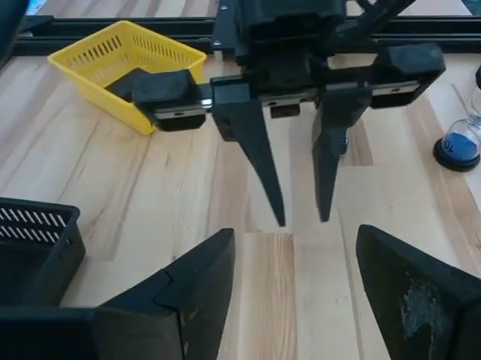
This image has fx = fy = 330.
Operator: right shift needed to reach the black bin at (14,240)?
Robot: No
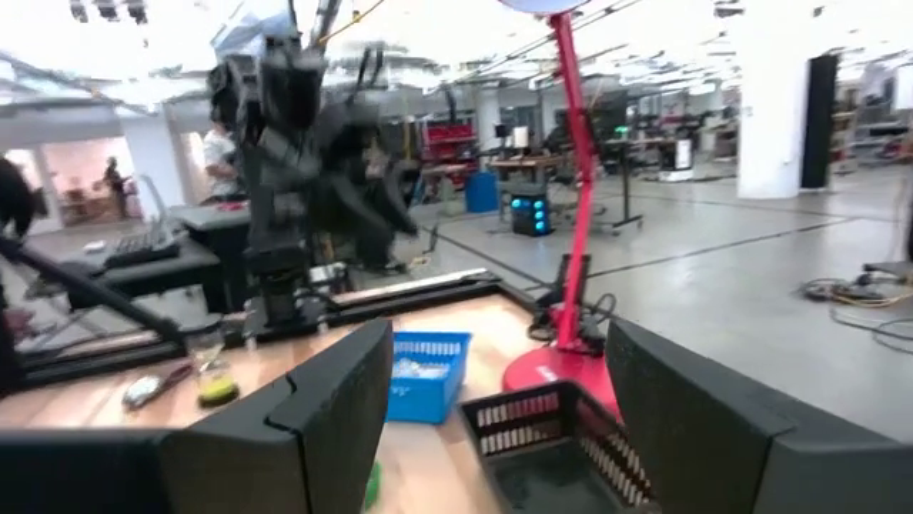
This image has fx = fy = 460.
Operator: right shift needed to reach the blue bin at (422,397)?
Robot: No
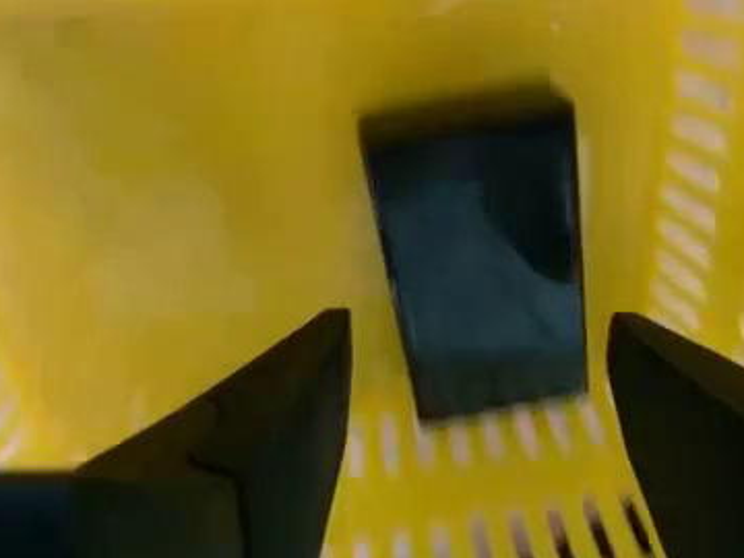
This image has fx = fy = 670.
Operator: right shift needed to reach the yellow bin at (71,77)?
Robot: No
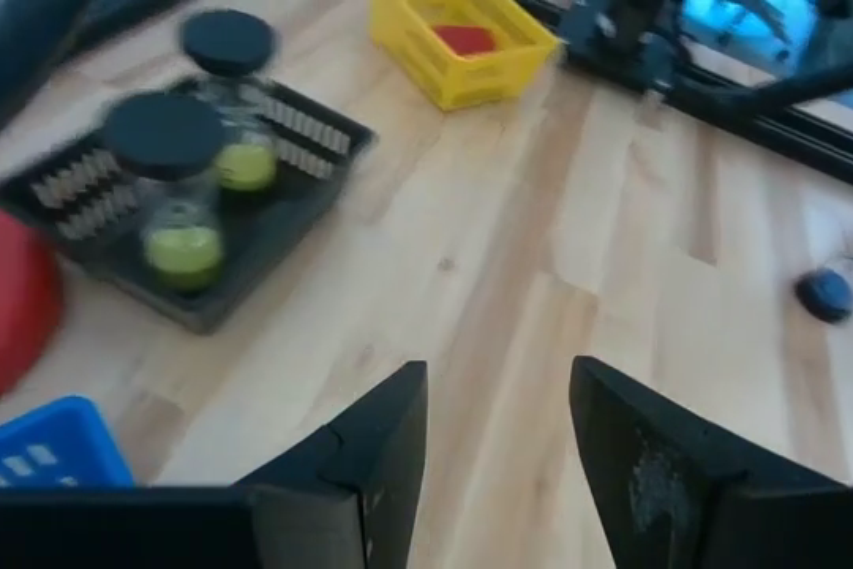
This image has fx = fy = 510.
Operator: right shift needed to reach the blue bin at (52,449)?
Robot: No
